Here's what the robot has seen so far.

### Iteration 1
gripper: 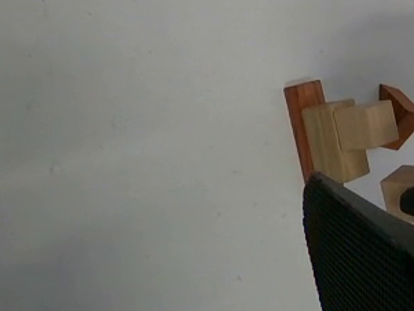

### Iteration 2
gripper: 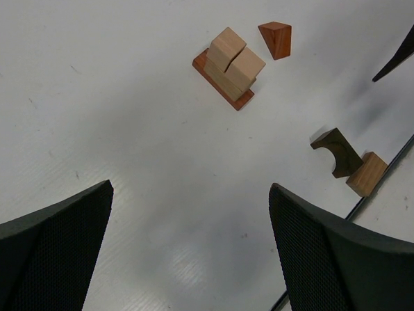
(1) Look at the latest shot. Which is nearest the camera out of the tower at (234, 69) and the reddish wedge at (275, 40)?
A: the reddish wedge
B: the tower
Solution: B
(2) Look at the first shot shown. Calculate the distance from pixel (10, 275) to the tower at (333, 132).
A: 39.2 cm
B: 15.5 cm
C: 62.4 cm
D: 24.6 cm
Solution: D
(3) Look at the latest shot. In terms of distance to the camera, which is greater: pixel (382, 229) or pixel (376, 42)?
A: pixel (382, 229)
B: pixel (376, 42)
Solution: B
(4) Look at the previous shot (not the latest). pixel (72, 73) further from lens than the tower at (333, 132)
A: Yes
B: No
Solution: B
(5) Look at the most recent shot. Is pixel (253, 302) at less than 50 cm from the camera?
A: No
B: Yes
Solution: B
